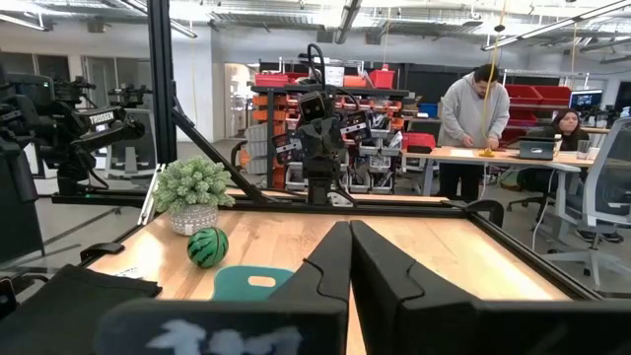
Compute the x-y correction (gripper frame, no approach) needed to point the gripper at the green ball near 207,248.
17.9 cm to the left and 21.8 cm down.
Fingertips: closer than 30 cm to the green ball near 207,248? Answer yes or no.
No.
